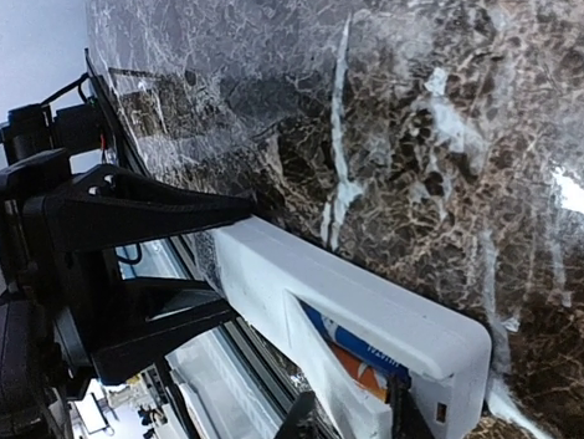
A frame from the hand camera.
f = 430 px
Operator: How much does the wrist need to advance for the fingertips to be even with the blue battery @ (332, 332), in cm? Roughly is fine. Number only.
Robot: 2
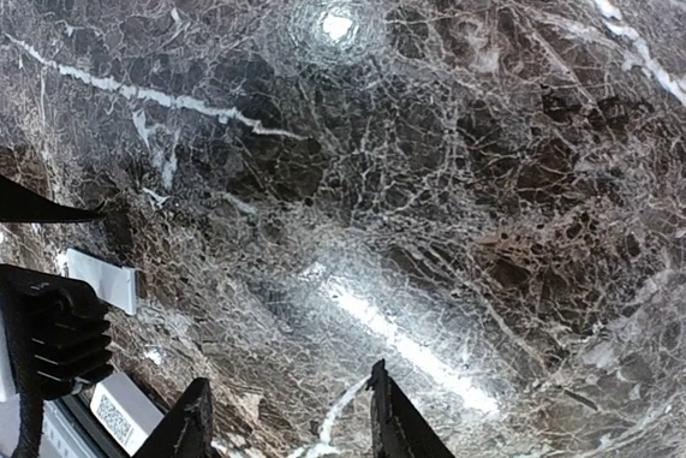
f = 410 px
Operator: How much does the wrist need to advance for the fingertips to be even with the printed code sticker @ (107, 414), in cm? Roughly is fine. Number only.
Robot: 6
